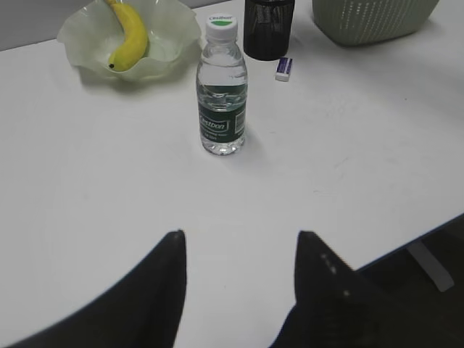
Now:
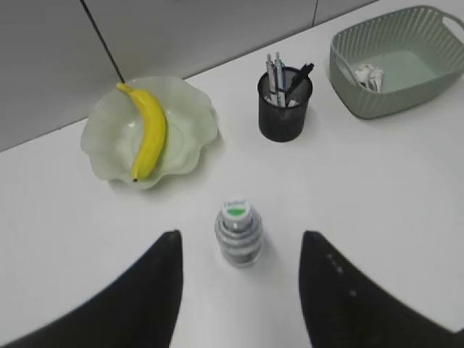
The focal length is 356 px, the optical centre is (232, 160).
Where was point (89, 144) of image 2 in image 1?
[65, 38]
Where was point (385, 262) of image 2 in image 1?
[375, 152]
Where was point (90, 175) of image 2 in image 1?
[62, 77]
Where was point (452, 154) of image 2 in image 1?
[433, 74]
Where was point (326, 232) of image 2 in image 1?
[312, 128]
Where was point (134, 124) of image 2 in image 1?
[114, 38]
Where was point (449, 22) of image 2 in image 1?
out of view
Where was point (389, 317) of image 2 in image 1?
on the gripper
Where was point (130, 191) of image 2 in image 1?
[104, 90]
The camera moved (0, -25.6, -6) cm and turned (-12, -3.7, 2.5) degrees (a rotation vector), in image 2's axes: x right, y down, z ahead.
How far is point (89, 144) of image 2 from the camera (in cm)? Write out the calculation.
In image 1: (65, 38)
Lens distortion: small
With the camera's turn undone = (65, 38) rotated by (12, 3.7, -2.5) degrees = (70, -40)
Parallax in y = -40 − 144 = -184 px
Pixels from centre = -40 − 160 = -200 px
Depth = (focal length × move down − pixels from centre × move ahead) / parallax = (356 × (-25.6) − (-200) × (-6)) / (-184) = (-9113.6 − 1200) / (-184) = -10313.6 / (-184) = 56.1 cm
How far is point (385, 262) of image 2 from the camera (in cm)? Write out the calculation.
In image 1: (375, 152)
Lens distortion: small
With the camera's turn undone = (375, 152) rotated by (12, 3.7, -2.5) degrees = (405, 67)
Parallax in y = 67 − 262 = -195 px
Pixels from centre = 67 − 160 = -93 px
Depth = (focal length × move down − pixels from centre × move ahead) / parallax = (356 × (-25.6) − (-93) × (-6)) / (-195) = (-9113.6 − 558) / (-195) = -9671.6 / (-195) = 49.6 cm
